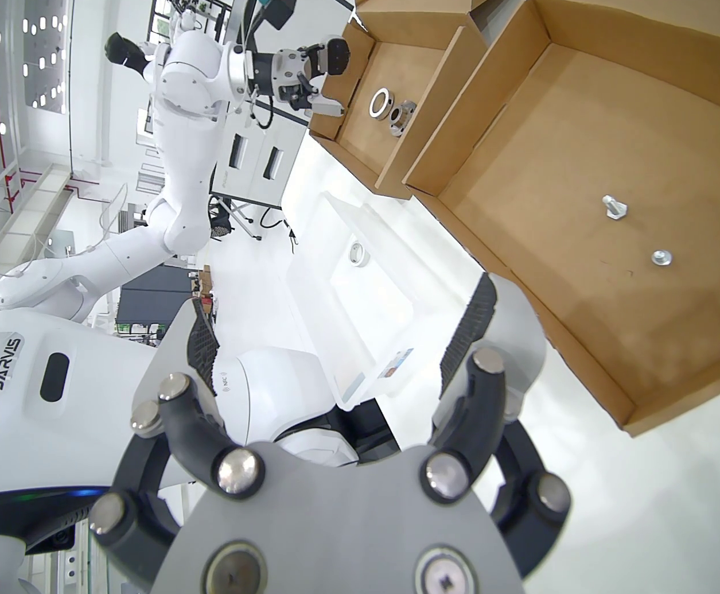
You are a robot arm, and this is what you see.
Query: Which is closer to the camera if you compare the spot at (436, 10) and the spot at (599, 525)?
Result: spot at (599, 525)
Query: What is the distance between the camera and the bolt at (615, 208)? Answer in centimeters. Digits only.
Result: 22.5
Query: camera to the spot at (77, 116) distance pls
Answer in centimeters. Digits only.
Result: 419.7
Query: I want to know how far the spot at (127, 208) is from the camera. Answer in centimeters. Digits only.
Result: 477.5
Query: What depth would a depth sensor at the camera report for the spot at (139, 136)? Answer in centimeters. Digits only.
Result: 475.1
